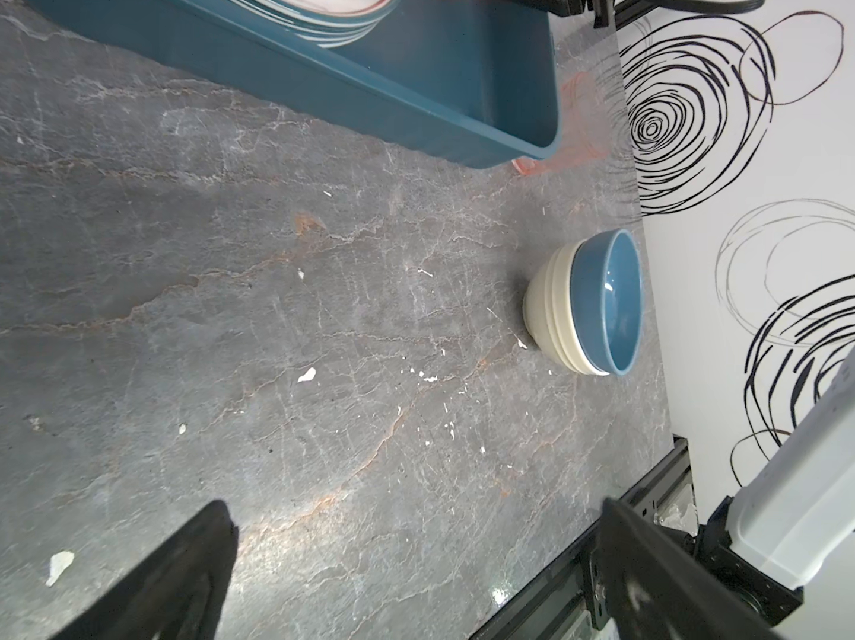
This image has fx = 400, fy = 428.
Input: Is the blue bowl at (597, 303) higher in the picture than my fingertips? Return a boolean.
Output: True
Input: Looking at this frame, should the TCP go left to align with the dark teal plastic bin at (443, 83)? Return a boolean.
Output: False
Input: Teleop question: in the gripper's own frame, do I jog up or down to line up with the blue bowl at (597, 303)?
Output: Down
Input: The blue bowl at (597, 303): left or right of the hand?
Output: Right
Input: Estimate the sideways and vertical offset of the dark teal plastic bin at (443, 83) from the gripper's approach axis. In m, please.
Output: 0.026 m to the right, 0.084 m up
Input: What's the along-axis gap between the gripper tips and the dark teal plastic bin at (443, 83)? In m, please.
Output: Around 0.313 m
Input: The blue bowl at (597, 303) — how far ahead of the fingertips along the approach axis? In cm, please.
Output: Around 20.3 cm
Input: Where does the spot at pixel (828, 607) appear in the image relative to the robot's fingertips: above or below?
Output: Below
